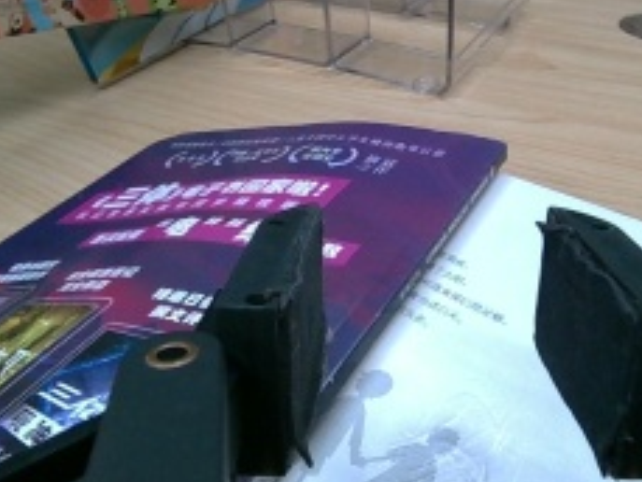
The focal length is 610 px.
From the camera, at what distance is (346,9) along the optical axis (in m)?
0.371

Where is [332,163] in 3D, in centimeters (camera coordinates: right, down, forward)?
(0.5, -2.8, 22.3)

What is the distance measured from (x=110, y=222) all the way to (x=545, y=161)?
0.644 ft

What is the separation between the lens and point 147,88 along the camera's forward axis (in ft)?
1.283

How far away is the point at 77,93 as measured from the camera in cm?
39.7

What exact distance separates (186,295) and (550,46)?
1.024 feet

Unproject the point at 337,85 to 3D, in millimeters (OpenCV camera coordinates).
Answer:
(11, -94, 368)

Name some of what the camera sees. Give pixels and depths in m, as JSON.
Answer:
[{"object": "white book", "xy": [492, 362], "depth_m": 0.153}]

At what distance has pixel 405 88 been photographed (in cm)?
35.7

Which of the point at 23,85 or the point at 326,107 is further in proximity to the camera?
the point at 23,85

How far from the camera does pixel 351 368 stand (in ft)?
0.503

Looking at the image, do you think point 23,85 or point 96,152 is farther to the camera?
point 23,85

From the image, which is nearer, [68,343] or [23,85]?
[68,343]

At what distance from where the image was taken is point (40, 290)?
0.208 meters

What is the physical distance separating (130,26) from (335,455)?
13.37 inches

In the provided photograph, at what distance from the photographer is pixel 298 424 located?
81 mm

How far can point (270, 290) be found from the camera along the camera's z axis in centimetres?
7.9

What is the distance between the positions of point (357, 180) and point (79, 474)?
152 mm
